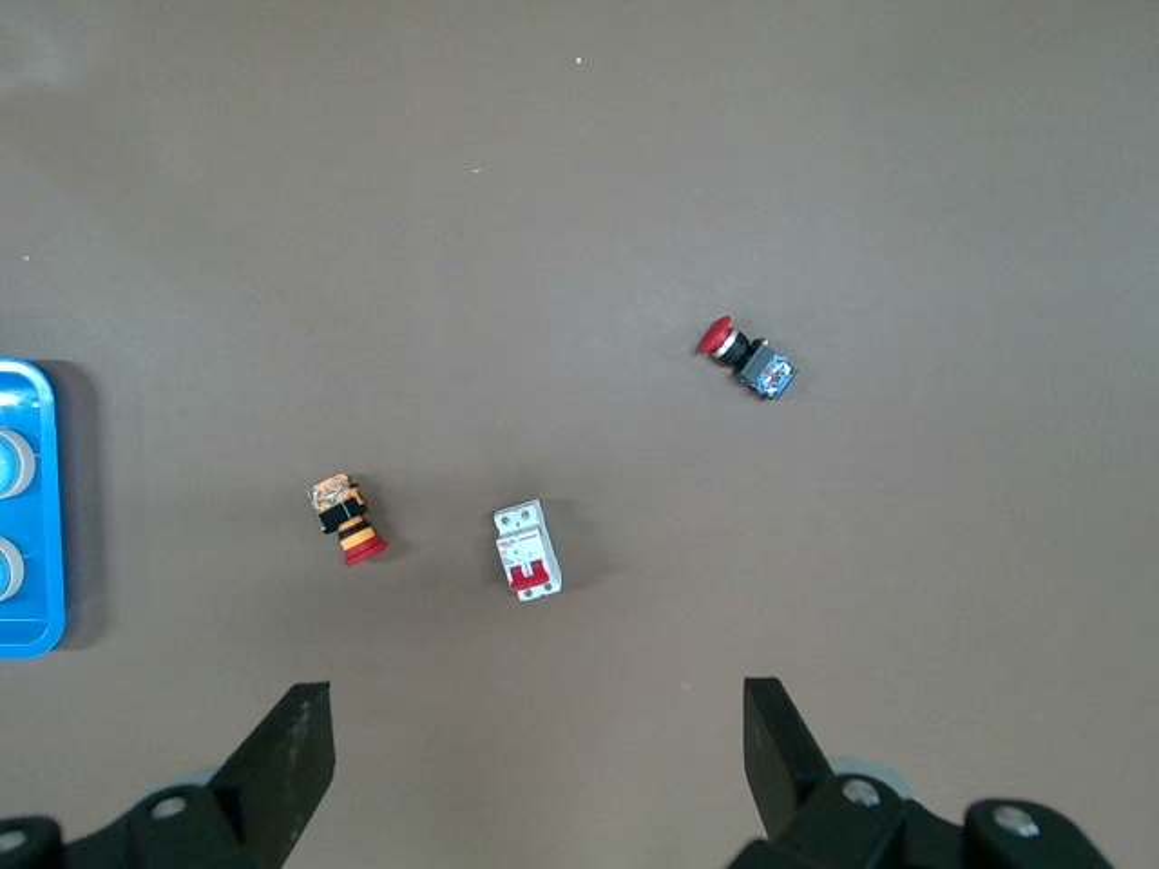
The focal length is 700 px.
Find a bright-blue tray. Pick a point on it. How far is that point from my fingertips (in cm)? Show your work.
Where the fingertips would meet: pixel (537, 692), depth ~ 16.4 cm
Bright-blue tray: pixel (29, 515), depth ~ 62.8 cm
Forward = object depth - fingertip depth = 62.8 - 16.4 = 46.4 cm
Right of the fingertips ~ -49.0 cm
Down from the fingertips ~ 1.1 cm
Total distance = sqrt(forward**2 + right**2 + down**2) = sqrt(46.4**2 + (-49.0)**2 + 1.1**2) = 67.5 cm
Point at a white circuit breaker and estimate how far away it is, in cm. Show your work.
Pixel: (526, 544)
Opposite edges: (513, 505), (539, 596)
Size in pixels = sqrt((539 - 513)**2 + (596 - 505)**2) = 95 px
Actual size ~ 7.7 cm
Distance from the camera = focal length * actual size / size in pixels = 700 * 7.7 / 95 = 56.7 cm
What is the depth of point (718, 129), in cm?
59.7
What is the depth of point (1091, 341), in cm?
60.4
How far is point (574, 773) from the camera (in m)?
0.642
